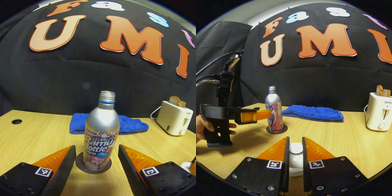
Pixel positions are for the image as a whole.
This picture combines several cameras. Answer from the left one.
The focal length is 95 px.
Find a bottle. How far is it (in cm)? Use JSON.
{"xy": [101, 132], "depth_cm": 14.7}
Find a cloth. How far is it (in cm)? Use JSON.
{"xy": [130, 124], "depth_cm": 39.7}
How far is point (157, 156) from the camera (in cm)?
22.7
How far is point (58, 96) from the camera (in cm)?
46.0
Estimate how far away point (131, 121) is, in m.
0.439
